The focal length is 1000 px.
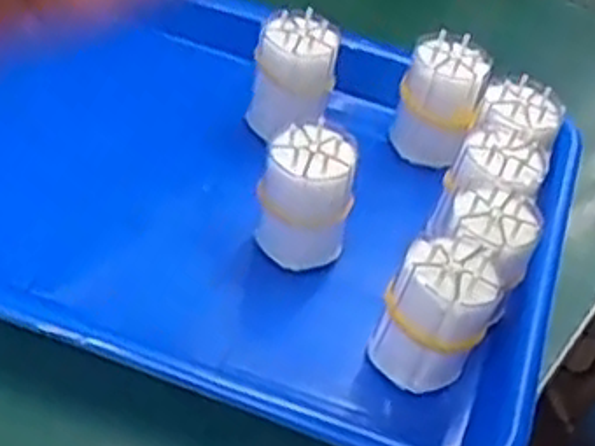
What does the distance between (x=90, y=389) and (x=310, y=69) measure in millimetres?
184

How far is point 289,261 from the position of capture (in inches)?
17.64

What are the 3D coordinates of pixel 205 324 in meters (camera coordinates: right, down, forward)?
(-0.040, 0.044, 0.439)

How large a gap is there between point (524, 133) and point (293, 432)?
177 mm

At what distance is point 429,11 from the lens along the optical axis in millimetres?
604

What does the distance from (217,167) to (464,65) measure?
5.07 inches

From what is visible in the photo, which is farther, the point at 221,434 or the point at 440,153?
the point at 440,153

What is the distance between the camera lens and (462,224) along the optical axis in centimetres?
39.7

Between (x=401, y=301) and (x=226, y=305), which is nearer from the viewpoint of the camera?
(x=401, y=301)

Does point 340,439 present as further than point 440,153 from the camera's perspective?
No

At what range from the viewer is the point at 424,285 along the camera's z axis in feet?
1.231

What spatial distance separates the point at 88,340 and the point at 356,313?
125 millimetres

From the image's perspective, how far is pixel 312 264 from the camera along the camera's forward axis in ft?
1.471

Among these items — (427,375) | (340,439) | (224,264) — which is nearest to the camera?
(340,439)

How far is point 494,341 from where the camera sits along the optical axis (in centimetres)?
42.9

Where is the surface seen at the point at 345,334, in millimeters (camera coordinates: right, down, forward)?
(21, 49, 433)

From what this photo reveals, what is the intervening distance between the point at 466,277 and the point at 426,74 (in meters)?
0.139

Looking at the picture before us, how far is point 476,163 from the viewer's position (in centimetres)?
42.6

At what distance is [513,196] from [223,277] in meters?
0.134

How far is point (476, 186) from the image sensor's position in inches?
16.43

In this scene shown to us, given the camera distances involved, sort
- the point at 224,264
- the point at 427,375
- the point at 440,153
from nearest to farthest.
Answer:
1. the point at 427,375
2. the point at 224,264
3. the point at 440,153

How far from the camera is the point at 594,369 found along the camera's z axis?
745 mm

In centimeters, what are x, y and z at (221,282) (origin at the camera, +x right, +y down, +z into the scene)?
(-3.4, 2.7, 45.1)
